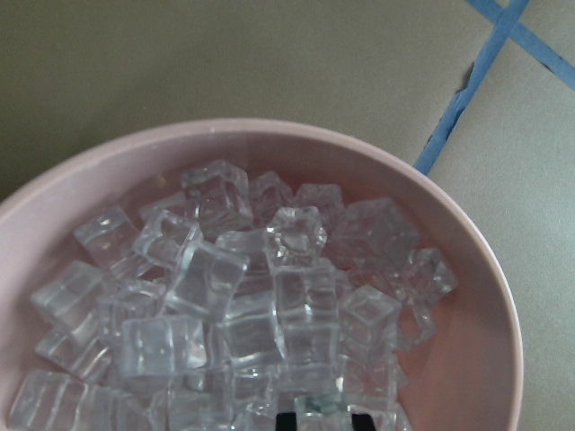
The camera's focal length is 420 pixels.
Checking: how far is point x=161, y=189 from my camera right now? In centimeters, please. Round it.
17 cm
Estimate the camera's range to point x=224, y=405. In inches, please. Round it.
7 in
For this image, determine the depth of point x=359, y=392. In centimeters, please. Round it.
18 cm
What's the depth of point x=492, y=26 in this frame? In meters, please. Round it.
0.23 m
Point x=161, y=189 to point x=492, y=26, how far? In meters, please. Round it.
0.20 m
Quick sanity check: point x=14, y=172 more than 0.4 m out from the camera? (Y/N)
N
